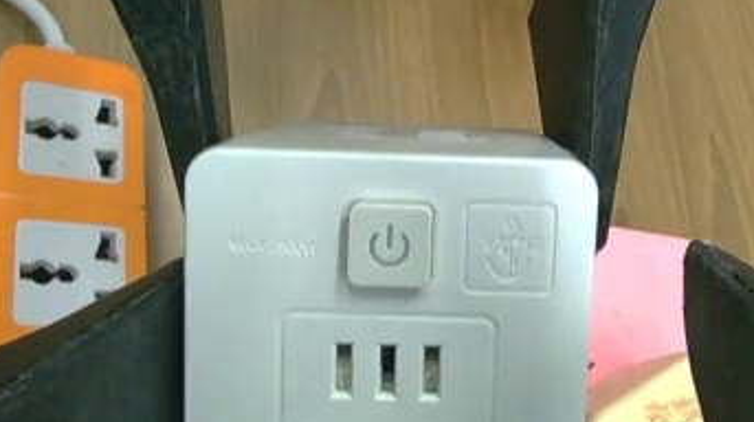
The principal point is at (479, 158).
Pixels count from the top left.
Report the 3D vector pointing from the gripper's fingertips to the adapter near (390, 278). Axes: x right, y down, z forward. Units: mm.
(-7, -2, -28)
